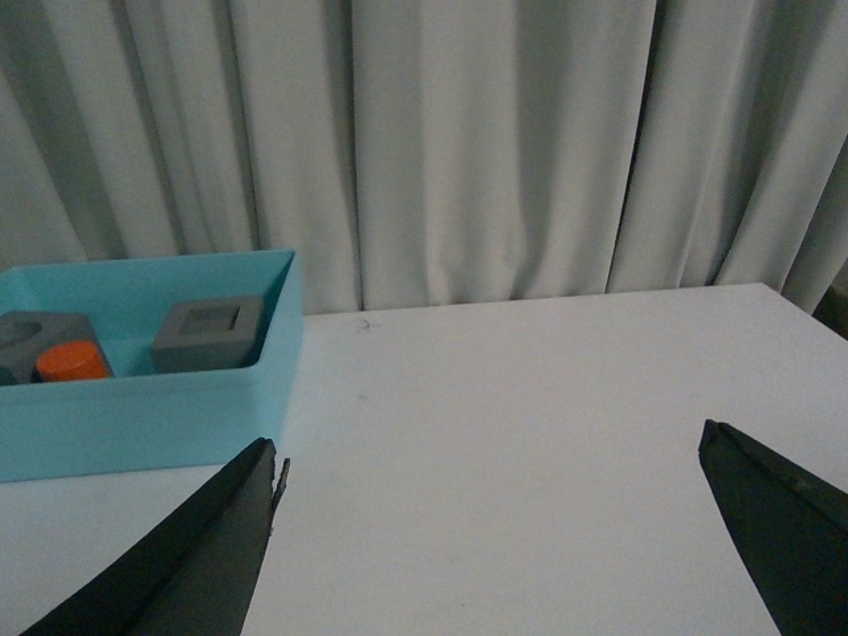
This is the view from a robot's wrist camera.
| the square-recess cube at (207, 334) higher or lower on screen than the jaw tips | higher |
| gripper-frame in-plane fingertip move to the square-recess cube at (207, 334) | left: 0.210 metres and down: 0.182 metres |
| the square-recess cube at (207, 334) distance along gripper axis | 0.339 metres |
